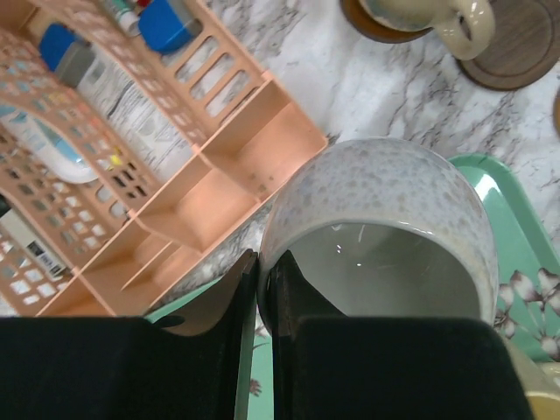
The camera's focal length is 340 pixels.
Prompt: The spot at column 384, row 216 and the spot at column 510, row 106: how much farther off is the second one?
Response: The spot at column 510, row 106 is more remote from the camera than the spot at column 384, row 216 by 209 millimetres.

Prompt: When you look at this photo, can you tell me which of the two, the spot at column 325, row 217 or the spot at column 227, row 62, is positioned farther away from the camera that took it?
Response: Between the spot at column 325, row 217 and the spot at column 227, row 62, the one lying at greater depth is the spot at column 227, row 62.

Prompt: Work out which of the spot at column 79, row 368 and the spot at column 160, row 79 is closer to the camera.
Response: Depth-wise, of the spot at column 79, row 368 and the spot at column 160, row 79, the nearer is the spot at column 79, row 368.

